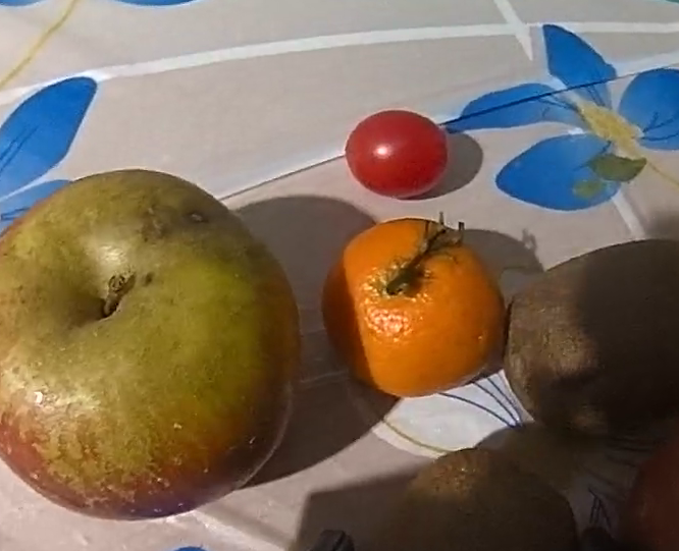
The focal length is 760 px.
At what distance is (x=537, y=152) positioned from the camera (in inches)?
9.27

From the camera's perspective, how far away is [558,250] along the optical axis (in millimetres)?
216

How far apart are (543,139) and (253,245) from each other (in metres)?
0.13

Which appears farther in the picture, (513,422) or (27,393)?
(513,422)

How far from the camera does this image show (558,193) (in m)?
0.23

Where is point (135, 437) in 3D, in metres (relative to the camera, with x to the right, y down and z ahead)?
(-0.035, 0.026, 0.122)

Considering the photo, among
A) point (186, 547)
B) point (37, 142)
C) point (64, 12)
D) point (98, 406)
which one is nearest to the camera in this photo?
point (98, 406)

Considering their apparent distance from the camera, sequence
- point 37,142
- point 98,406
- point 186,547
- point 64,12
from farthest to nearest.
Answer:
1. point 64,12
2. point 37,142
3. point 186,547
4. point 98,406

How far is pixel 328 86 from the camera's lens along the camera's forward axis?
0.24 m

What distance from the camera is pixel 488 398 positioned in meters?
0.18

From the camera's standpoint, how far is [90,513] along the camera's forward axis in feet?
0.44

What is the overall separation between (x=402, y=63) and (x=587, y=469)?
5.75 inches

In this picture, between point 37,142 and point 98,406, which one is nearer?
point 98,406

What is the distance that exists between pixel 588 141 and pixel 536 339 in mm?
102

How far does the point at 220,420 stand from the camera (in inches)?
5.05

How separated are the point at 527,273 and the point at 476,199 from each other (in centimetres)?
2.8

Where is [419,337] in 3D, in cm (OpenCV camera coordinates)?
(1.7, 1.3, 16.2)

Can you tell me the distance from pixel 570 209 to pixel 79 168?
0.15 m

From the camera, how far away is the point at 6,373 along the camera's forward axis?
0.12 metres

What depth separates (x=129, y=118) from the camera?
227 mm

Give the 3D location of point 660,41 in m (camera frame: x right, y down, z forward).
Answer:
(0.124, -0.097, 0.276)

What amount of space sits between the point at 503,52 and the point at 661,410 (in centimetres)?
14.7

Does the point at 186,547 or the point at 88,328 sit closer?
the point at 88,328
